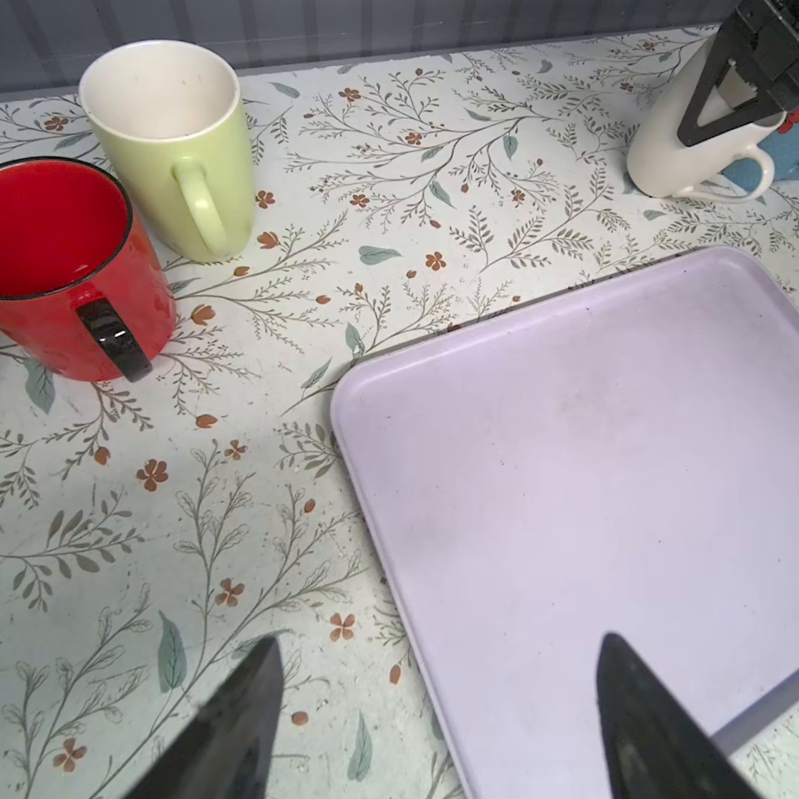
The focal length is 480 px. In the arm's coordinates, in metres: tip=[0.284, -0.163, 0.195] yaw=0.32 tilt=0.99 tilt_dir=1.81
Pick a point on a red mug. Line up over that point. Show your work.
Red mug: at (34, 239)
Going straight down, the gripper lands at: (392, 677)
Gap right in the picture ≈ -0.220 m
Gap up in the picture ≈ 0.209 m
Picture right, in the arm's axes = (cos(yaw), sin(yaw)) = (cos(0.32), sin(0.32)) = (0.949, 0.315)
Picture up, in the arm's axes = (-sin(yaw), cos(yaw)) = (-0.315, 0.949)
Move = gap right · picture right + gap up · picture up = -0.220 · (0.949, 0.315) + 0.209 · (-0.315, 0.949) = (-0.275, 0.129) m
New position = tip + move = (0.284, -0.163) + (-0.275, 0.129) = (0.009, -0.034) m
Distance to move = √((-0.275)² + 0.129²) = 0.304 m
Lined up to begin with (within 0.02 m)? 0.304 ≥ 0.02, so no
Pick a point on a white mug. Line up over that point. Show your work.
White mug: at (669, 167)
Going straight down, the gripper lands at: (392, 677)
Gap right in the picture ≈ 0.217 m
Gap up in the picture ≈ 0.349 m
Picture right, in the arm's axes = (cos(yaw), sin(yaw)) = (cos(0.32), sin(0.32)) = (0.949, 0.315)
Picture up, in the arm's axes = (-sin(yaw), cos(yaw)) = (-0.315, 0.949)
Move = gap right · picture right + gap up · picture up = 0.217 · (0.949, 0.315) + 0.349 · (-0.315, 0.949) = (0.096, 0.400) m
New position = tip + move = (0.284, -0.163) + (0.096, 0.400) = (0.380, 0.237) m
Distance to move = √(0.096² + 0.400²) = 0.411 m
Lined up to begin with (within 0.02 m)? 0.411 ≥ 0.02, so no
